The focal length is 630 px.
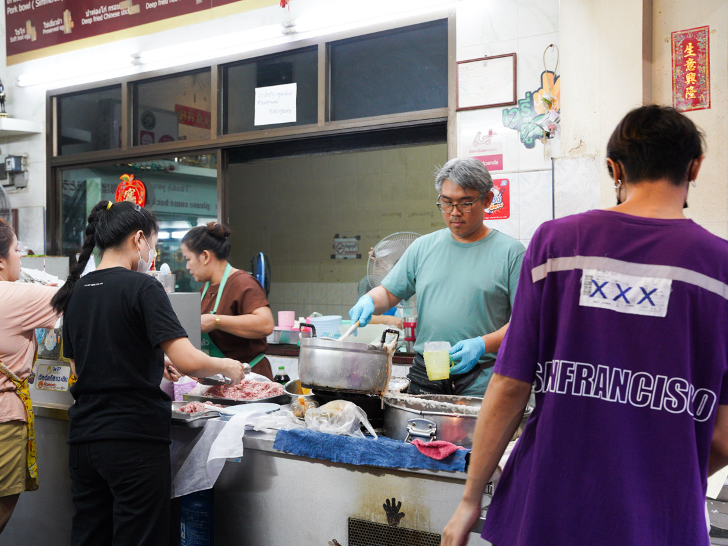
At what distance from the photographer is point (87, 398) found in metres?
2.12

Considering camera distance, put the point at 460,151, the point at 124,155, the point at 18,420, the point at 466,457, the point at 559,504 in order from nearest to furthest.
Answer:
the point at 559,504, the point at 466,457, the point at 18,420, the point at 460,151, the point at 124,155

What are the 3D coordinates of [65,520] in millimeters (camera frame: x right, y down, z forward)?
(-1330, 1101, 2811)

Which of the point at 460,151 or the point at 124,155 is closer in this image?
the point at 460,151

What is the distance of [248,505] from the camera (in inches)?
94.5

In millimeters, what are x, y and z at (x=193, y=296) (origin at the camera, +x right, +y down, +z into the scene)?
(-787, 109, 2901)

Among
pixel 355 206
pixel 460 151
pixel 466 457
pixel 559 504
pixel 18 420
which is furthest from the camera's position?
pixel 355 206

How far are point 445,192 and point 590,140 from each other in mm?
1361

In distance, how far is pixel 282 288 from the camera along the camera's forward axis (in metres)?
8.25

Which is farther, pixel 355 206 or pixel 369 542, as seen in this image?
pixel 355 206

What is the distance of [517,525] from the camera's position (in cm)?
133

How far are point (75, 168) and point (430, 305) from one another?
4.52 metres

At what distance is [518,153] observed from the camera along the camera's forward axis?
13.0 ft

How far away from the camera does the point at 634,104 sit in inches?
132

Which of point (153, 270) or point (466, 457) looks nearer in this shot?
point (466, 457)

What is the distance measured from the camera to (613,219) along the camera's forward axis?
1216mm

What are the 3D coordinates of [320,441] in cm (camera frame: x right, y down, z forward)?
(-15, 59, 220)

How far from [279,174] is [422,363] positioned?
6179mm

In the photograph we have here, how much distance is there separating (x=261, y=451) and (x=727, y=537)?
60.6 inches

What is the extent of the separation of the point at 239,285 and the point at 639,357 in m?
2.68

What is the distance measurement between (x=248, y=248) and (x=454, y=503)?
6916 millimetres

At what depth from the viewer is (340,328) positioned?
448 centimetres

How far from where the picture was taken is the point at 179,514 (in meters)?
2.57
